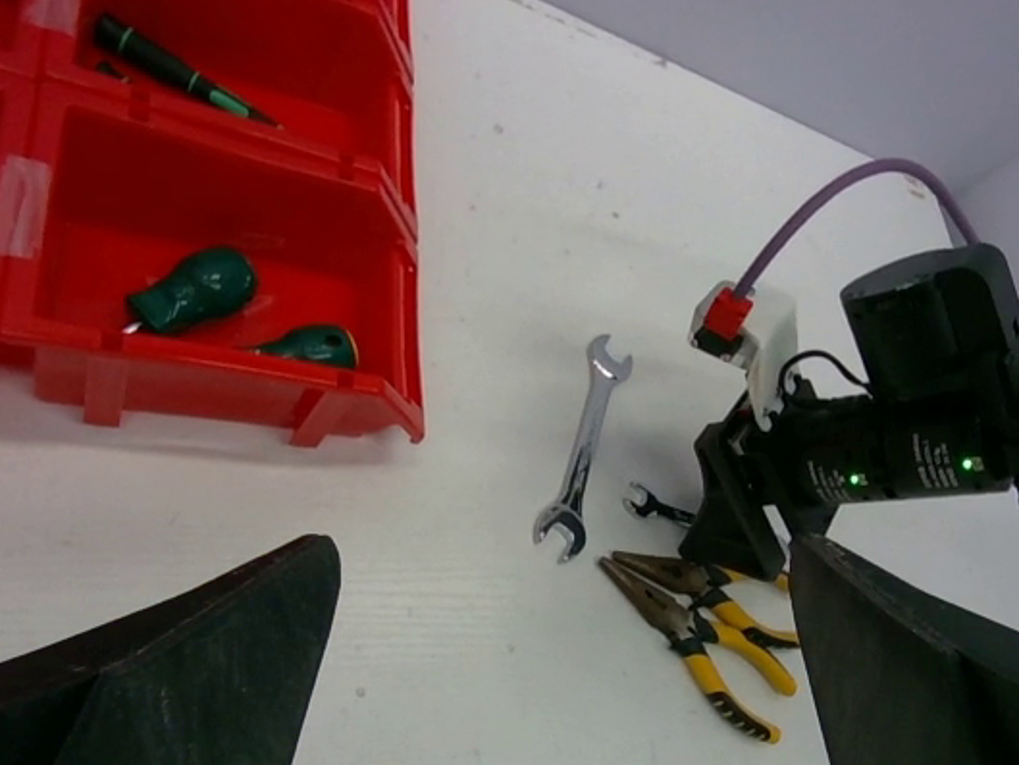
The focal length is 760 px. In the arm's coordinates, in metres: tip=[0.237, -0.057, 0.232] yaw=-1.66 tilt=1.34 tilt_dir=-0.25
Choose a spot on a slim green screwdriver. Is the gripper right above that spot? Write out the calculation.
Slim green screwdriver: at (174, 66)
Spot straight below the gripper: (278, 683)
Offset right in the picture ≈ -0.106 m
Offset up in the picture ≈ 0.314 m
Picture right, in the arm's axes = (cos(yaw), sin(yaw)) = (cos(-1.66), sin(-1.66)) = (-0.089, -0.996)
Picture up, in the arm's axes = (-sin(yaw), cos(yaw)) = (0.996, -0.089)
Move = offset right * picture right + offset up * picture up = -0.106 * (-0.089, -0.996) + 0.314 * (0.996, -0.089) = (0.322, 0.078) m
Target = tip + move = (0.237, -0.057) + (0.322, 0.078) = (0.559, 0.021) m
Length of the move = sqrt(0.322^2 + 0.078^2) = 0.331 m
Lined up (within 0.02 m)? 0.331 >= 0.02, so no
